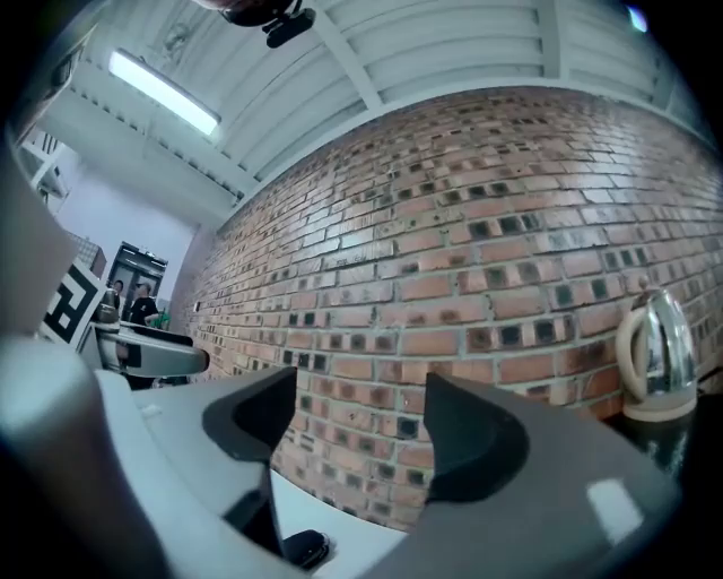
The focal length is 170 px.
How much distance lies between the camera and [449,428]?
2.27 inches

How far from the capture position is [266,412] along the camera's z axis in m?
0.056

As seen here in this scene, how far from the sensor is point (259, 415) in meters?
0.052

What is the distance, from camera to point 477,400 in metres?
0.048

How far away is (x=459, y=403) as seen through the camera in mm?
56

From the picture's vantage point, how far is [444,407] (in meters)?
0.064

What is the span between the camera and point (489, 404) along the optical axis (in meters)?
0.043
